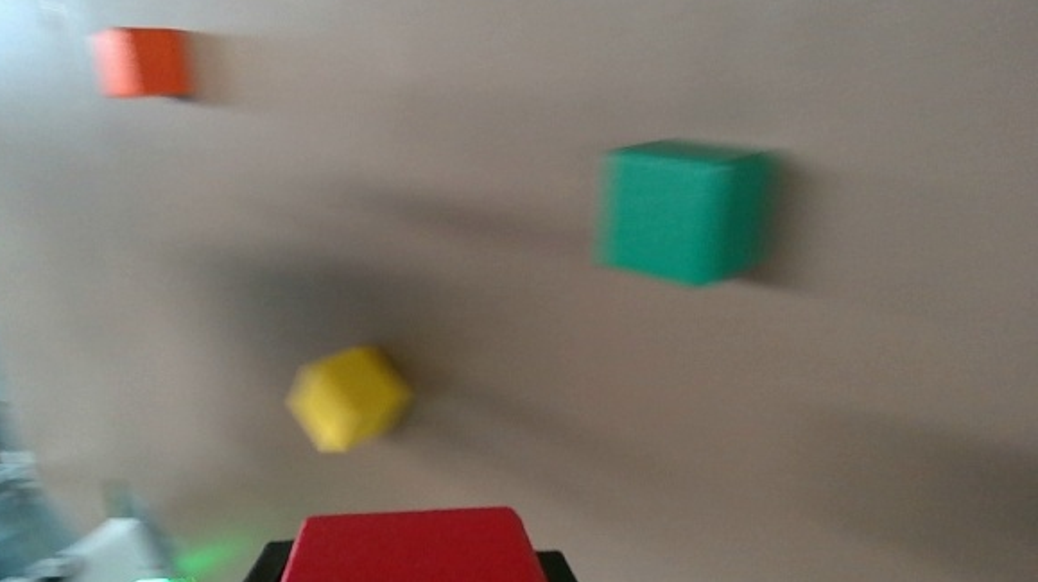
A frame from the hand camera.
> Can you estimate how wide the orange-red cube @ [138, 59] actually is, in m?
0.050 m
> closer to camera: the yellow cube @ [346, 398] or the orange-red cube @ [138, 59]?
The yellow cube
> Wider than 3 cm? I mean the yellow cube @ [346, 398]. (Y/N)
Y
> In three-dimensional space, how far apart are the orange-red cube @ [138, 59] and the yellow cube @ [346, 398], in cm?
32.3 cm
